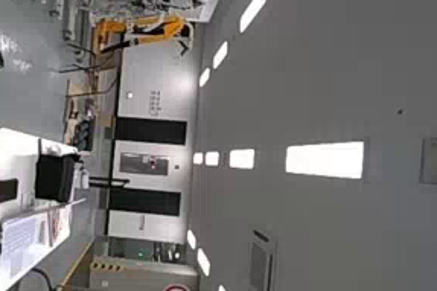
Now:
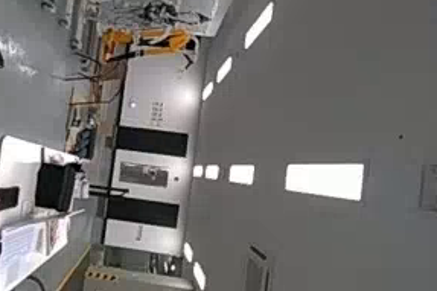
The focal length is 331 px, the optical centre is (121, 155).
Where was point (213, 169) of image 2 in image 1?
[214, 156]
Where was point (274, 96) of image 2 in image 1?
[272, 79]
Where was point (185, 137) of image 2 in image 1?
[183, 125]
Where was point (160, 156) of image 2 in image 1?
[160, 145]
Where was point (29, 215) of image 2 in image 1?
[30, 207]
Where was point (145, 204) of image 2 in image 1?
[146, 194]
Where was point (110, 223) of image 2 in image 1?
[112, 214]
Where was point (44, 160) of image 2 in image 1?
[42, 151]
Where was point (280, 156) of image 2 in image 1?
[281, 139]
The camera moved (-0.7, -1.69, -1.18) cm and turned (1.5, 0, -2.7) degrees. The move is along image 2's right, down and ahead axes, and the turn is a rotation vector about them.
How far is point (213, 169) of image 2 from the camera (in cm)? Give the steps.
In image 1: (214, 156)
Lens distortion: small
Corrected for the turn = (214, 156) rotated by (-1.5, 0, 2.7) degrees = (214, 169)
Disparity in x = 214 - 213 = 1 px, too small to triangulate
Depth by eye ≈ 699.3 cm
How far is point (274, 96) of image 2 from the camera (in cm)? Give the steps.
In image 1: (272, 79)
Lens distortion: small
Corrected for the turn = (272, 79) rotated by (-1.5, 0, 2.7) degrees = (274, 95)
Disparity in y = 95 - 96 = -1 px, too small to triangulate
Depth by eye ≈ 415.6 cm
